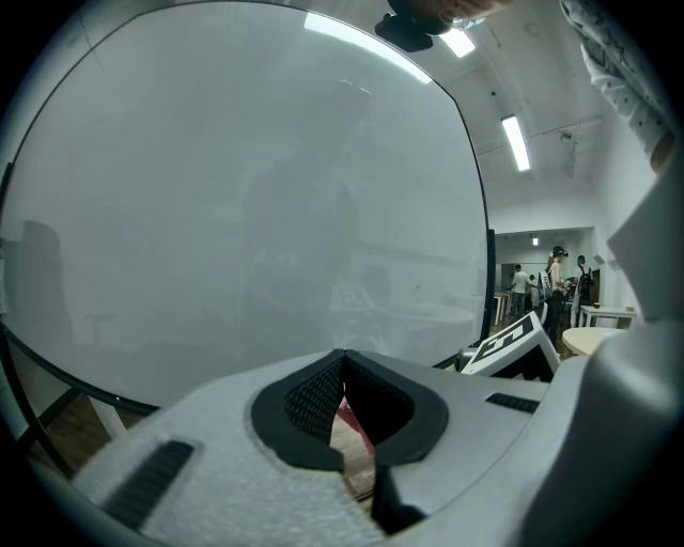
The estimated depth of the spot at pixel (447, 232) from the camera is 26.8 cm.
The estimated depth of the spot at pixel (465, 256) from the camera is 29.8 cm.
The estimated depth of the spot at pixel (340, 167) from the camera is 17.5 cm.
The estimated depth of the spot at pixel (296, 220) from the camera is 15.6 cm.
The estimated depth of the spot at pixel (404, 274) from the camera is 22.1 cm.
